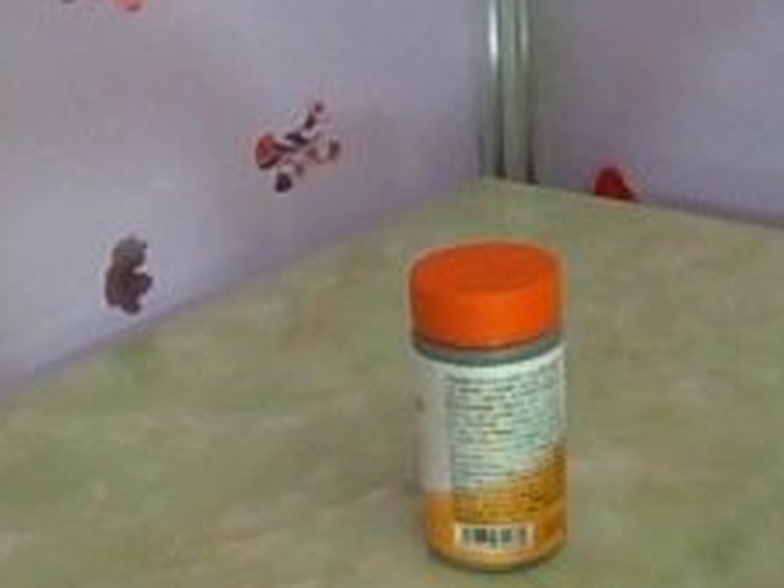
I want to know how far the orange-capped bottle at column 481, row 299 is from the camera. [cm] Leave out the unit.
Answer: 45
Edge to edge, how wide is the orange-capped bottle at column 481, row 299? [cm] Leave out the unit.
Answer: 5
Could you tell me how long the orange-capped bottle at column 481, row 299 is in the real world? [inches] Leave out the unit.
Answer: 5
